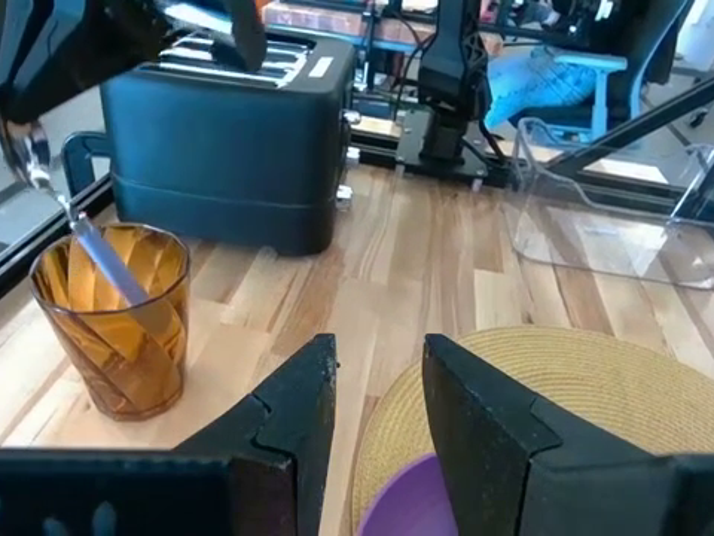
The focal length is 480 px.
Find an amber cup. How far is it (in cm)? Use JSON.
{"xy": [122, 341], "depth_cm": 28.3}
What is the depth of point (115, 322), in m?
0.27
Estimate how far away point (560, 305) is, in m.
0.49
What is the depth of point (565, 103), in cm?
187.6
